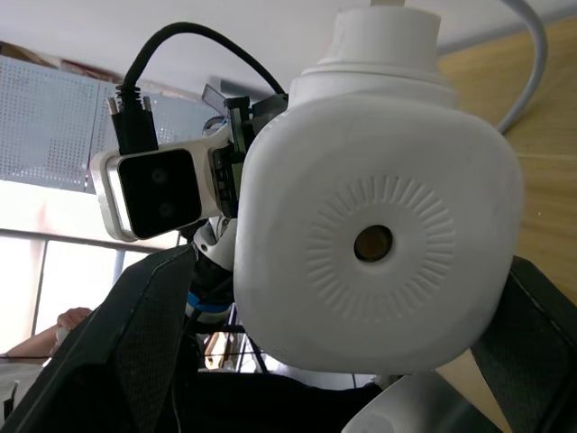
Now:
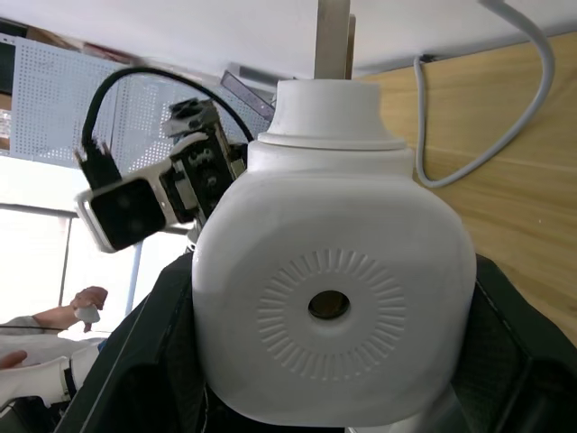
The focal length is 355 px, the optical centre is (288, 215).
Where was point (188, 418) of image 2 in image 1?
on the gripper
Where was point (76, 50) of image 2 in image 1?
[53, 67]
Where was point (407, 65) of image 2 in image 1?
hidden
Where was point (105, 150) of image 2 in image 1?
moved
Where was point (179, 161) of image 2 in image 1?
moved
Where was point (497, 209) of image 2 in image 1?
hidden
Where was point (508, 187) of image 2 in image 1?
hidden
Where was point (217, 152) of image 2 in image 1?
moved
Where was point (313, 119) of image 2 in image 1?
moved
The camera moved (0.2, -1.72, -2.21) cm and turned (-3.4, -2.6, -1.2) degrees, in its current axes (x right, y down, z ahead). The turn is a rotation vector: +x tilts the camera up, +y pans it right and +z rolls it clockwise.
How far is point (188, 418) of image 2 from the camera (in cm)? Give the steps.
Match in image 1: it moves with the camera, so can't triangulate
Depth by eye: about 7.0 cm
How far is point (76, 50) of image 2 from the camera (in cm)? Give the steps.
Match in image 1: (53, 67)
Lens distortion: small
Without the rotation = (53, 67) rotated by (3.4, 2.6, 1.2) degrees = (73, 42)
Shift in y = 42 - 50 = -8 px, too small to triangulate
Depth by eye: about 113.8 cm
